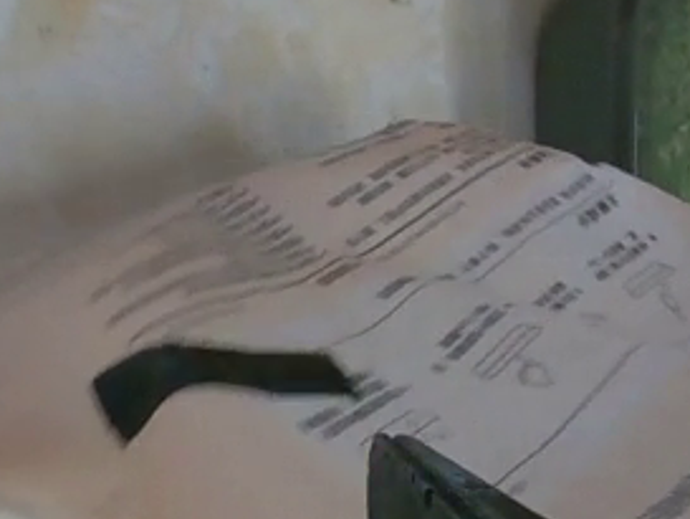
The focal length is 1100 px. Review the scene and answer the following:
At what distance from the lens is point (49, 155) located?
14.97 inches

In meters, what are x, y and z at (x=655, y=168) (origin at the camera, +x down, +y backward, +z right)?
(-0.034, -0.464, 0.115)

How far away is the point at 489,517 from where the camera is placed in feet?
0.385

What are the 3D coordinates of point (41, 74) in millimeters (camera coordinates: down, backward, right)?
(-66, -379, -107)

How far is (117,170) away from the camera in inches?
15.63

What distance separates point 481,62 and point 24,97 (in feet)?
0.705

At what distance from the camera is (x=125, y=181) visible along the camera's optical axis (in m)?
0.399

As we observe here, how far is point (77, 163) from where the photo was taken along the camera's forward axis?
387mm

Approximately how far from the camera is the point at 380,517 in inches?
5.83

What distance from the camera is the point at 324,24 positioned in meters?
0.455

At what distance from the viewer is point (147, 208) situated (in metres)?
0.405

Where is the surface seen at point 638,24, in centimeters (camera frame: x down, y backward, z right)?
(-8.9, -46.0, 10.7)

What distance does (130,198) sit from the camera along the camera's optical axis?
40.1cm
